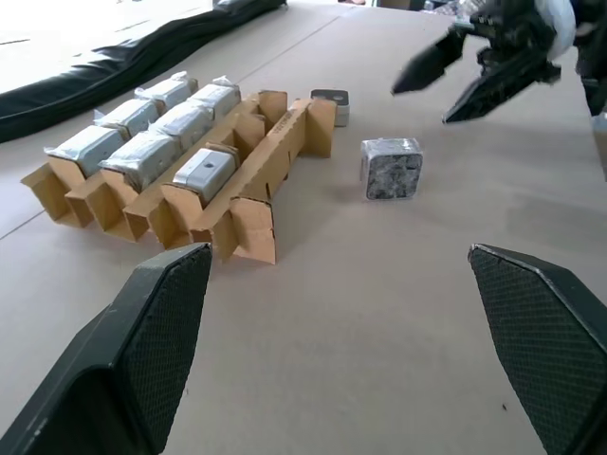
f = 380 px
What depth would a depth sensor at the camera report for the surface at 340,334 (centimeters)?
approximately 18.9 centimeters
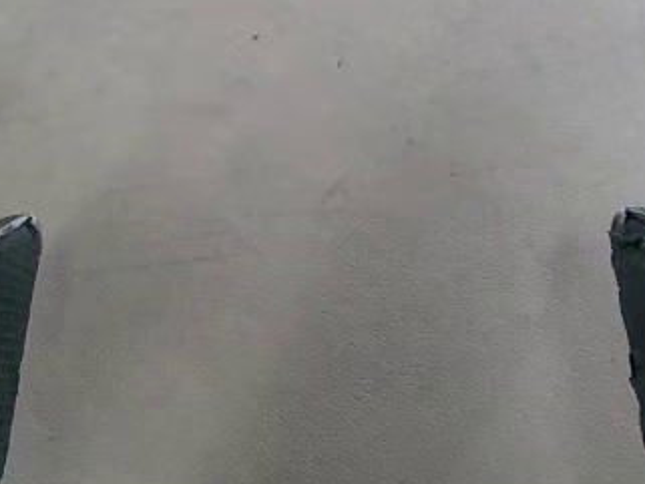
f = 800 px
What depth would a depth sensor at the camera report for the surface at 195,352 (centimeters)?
approximately 10.8 centimeters
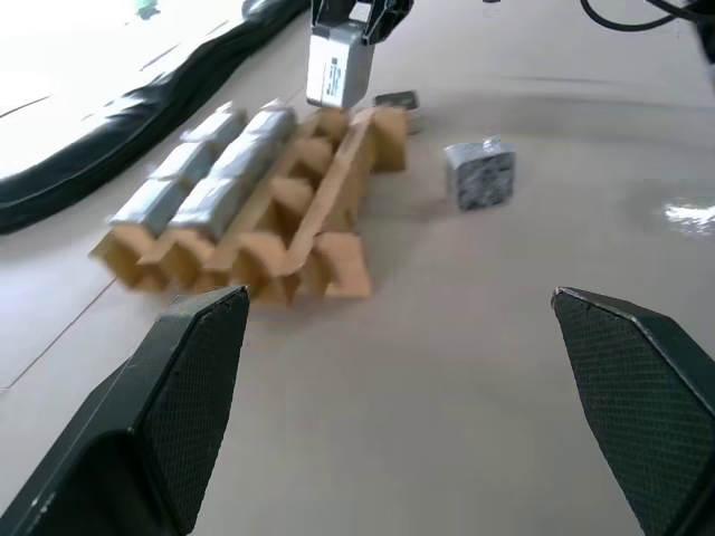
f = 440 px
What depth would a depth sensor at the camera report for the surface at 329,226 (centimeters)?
approximately 24.6 centimeters
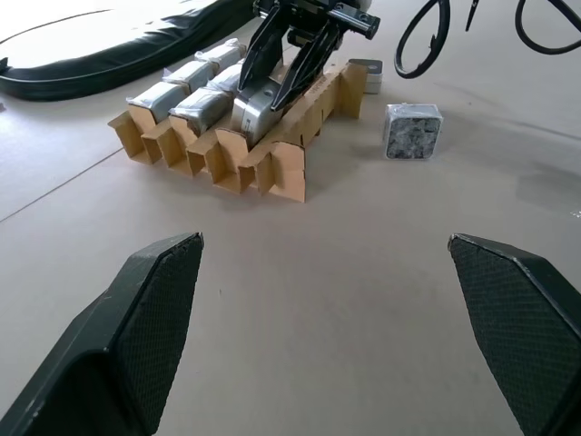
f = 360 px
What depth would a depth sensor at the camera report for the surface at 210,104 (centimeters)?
approximately 27.5 centimeters
